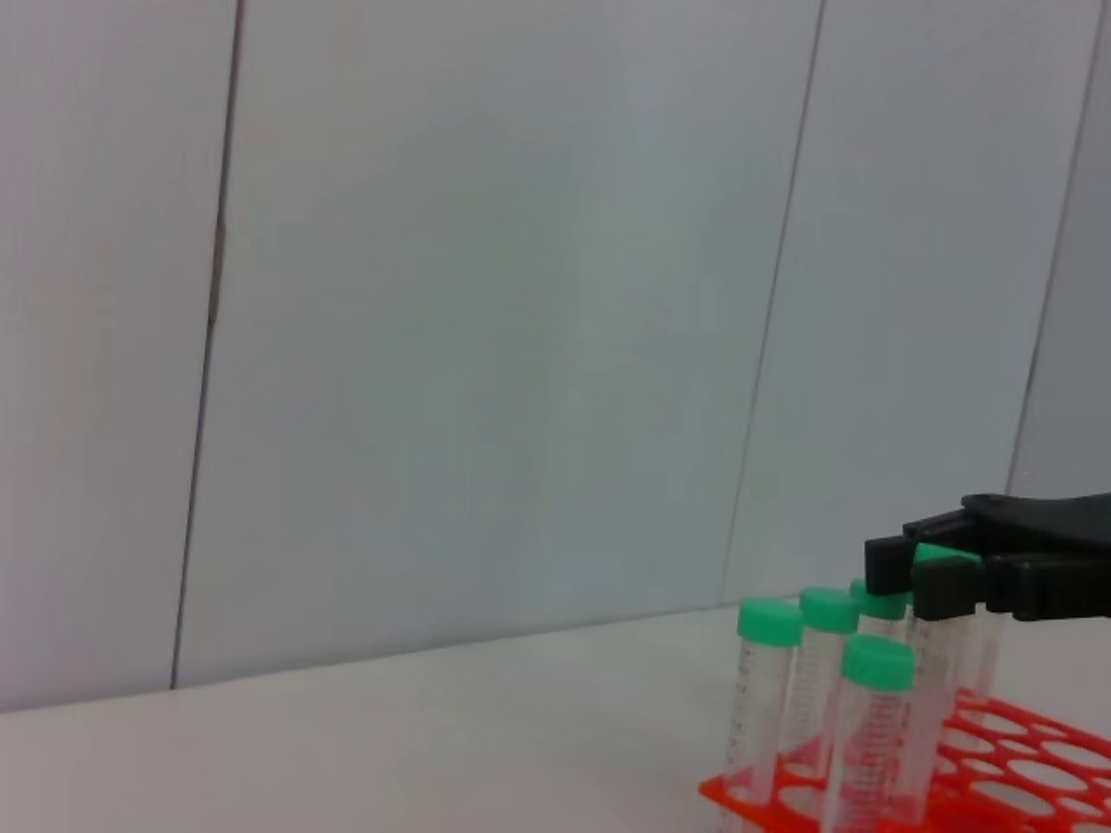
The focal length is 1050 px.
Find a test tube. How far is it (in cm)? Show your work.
Position in the image: (830, 611)
Edge pixels: (805, 776), (832, 589)
Span in the image = √((832 - 805)² + (776 - 589)²) = 189 px
Real span ≈ 6.7 cm
Depth = focal length · real span / span in the image = 1050 · 6.7 / 189 = 37.2 cm
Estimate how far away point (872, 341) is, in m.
0.78
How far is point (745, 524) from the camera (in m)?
0.74
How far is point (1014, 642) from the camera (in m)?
0.78
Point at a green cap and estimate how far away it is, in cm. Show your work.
Position in the image: (877, 663)
Edge pixels: (845, 658), (913, 669)
Span in the image = √((913 - 845)² + (669 - 658)²) = 69 px
Real span ≈ 2.0 cm
Depth = focal length · real span / span in the image = 1050 · 2.0 / 69 = 30.4 cm
